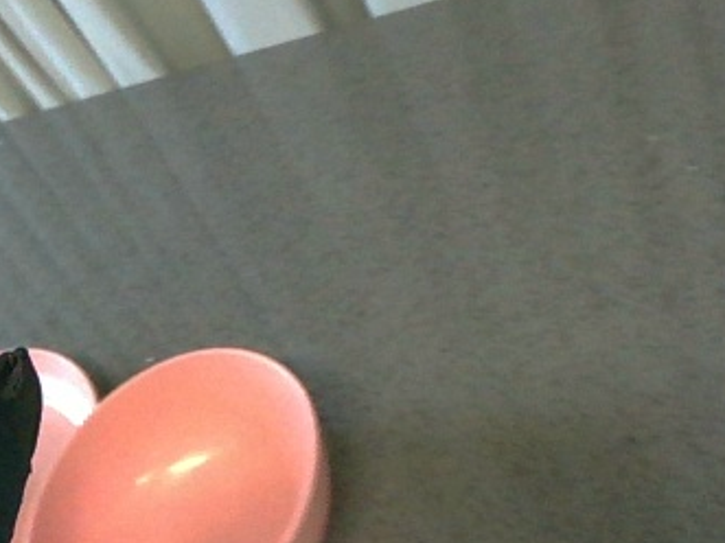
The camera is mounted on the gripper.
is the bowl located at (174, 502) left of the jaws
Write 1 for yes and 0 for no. 1
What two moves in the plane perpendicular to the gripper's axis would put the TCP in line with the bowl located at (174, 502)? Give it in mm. 65 millimetres left; 267 millimetres down
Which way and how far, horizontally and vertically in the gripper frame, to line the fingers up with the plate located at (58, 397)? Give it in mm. 143 millimetres left; 286 millimetres down
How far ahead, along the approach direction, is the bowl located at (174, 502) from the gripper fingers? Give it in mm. ~198 millimetres
